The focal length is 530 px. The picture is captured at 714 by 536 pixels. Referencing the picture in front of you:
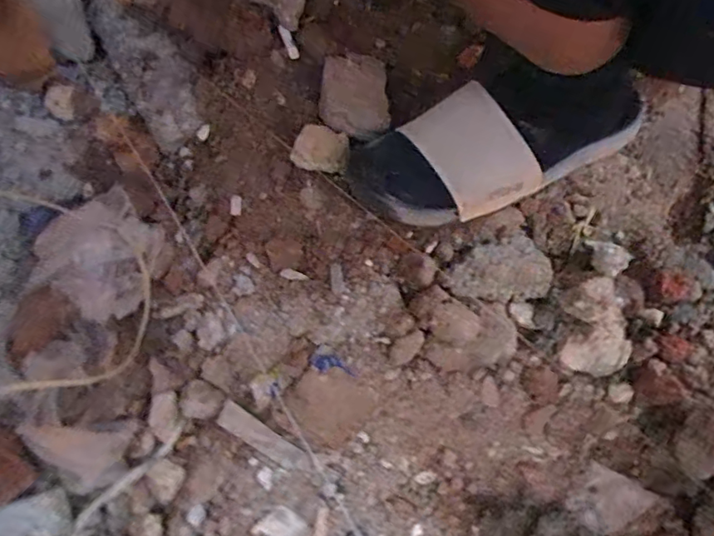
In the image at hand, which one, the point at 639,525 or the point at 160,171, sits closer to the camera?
the point at 639,525

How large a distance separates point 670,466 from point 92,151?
570mm

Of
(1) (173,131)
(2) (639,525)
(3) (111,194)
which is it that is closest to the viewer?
(2) (639,525)

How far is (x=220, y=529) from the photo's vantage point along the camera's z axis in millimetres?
402

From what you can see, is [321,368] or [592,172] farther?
[592,172]

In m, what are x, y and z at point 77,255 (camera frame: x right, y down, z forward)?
(-0.232, -0.010, 0.441)

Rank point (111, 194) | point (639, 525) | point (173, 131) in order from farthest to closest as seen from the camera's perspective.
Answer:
point (173, 131), point (111, 194), point (639, 525)

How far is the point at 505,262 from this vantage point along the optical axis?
1.460 feet

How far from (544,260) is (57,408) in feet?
1.341

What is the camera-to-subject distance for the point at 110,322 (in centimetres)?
44.0

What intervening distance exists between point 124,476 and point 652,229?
19.15 inches

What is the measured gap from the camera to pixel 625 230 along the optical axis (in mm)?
467

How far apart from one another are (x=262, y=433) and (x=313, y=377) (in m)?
0.059

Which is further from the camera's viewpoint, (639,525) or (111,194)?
(111,194)

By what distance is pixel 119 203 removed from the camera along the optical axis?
0.454 meters

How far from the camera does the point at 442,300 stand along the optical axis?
43.3 cm

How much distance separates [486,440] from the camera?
0.433 meters

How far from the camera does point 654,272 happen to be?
45.5cm

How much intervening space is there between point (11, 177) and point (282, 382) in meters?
0.314

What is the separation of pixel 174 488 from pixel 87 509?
3.40 inches

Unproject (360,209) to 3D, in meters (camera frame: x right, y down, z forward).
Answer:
(0.003, -0.052, 0.469)

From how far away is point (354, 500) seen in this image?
417mm

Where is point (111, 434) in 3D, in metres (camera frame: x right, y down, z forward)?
(-0.193, 0.131, 0.419)
